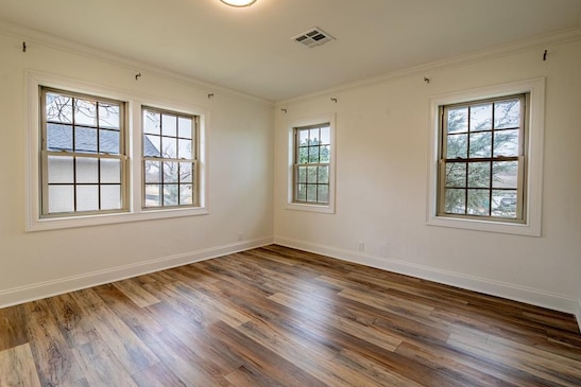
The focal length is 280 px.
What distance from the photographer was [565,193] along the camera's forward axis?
273 centimetres

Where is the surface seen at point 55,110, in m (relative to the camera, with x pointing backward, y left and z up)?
(-3.00, 2.57, 0.91)

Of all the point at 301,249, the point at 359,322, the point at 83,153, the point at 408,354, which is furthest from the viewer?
the point at 301,249

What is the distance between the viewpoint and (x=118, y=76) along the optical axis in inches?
131

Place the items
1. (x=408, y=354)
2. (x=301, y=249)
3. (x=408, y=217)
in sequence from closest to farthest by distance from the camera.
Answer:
(x=408, y=354) < (x=408, y=217) < (x=301, y=249)

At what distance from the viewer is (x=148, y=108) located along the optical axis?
12.2 feet

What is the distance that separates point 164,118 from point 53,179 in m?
1.51

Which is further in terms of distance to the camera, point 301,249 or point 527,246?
point 301,249

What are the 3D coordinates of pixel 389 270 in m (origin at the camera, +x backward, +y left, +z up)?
(-3.87, -1.35, -1.06)

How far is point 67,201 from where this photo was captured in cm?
312

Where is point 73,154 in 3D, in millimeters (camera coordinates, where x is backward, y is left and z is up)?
(-3084, 2425, 444)

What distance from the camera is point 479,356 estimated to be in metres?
2.06

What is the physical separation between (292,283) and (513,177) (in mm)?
2754

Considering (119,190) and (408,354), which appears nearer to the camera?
(408,354)

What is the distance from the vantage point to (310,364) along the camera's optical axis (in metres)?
1.95

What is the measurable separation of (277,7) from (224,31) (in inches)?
26.1

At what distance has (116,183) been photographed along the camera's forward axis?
349cm

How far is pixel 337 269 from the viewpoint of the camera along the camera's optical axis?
3.91m

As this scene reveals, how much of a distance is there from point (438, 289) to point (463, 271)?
392mm

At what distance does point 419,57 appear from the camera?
3.26m

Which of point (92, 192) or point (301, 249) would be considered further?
point (301, 249)

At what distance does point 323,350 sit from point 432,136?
280 centimetres

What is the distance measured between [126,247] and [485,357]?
379 cm
